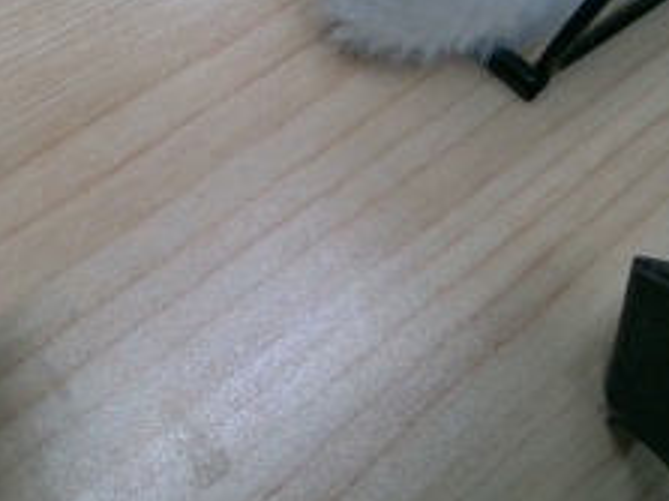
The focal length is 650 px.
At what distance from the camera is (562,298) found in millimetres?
114

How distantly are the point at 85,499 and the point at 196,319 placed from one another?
0.03 metres

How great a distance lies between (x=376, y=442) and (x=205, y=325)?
0.104 feet

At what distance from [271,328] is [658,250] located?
67 mm

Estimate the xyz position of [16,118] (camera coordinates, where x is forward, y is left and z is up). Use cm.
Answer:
(11.4, 5.9, 2.5)

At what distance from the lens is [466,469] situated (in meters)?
0.10

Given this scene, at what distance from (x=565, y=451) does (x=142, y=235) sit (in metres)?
0.07

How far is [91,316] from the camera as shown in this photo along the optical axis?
10.1 centimetres

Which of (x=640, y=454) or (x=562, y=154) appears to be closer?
(x=640, y=454)

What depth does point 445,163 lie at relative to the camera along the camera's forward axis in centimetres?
12.2

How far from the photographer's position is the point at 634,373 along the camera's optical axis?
0.295 ft

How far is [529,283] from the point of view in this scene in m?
0.11

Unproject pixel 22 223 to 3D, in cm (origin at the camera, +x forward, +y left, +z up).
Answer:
(10.6, 5.4, 0.5)

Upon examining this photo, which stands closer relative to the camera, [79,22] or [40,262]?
[40,262]

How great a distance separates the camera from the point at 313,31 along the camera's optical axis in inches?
5.17

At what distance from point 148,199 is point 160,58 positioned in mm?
32

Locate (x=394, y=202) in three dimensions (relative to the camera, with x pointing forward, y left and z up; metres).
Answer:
(0.117, -0.010, 0.008)

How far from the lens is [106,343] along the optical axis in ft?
0.33

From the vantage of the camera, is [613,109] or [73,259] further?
[613,109]

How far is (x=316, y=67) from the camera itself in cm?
12.8

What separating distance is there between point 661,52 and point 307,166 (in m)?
0.07
